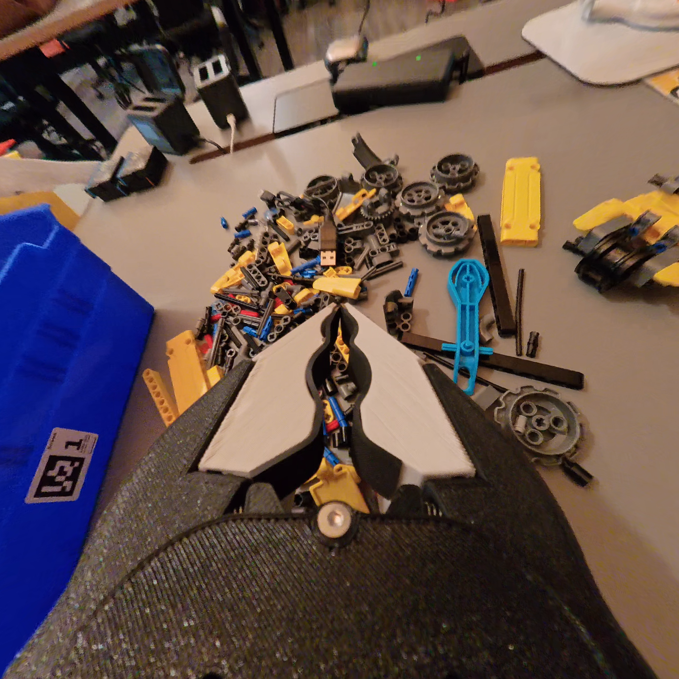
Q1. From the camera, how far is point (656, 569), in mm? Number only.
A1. 122

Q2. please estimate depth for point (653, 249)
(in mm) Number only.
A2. 154

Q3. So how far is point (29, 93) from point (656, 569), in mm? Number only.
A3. 2634

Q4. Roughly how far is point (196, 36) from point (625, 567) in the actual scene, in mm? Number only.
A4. 2014

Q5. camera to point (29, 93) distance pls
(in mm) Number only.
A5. 1497

